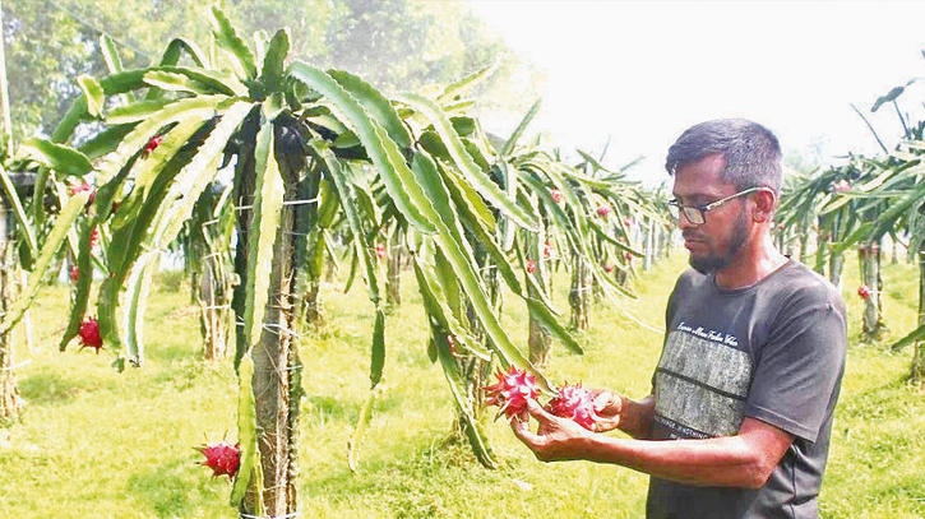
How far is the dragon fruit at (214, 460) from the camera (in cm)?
155.2
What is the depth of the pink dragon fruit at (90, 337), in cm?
188.1
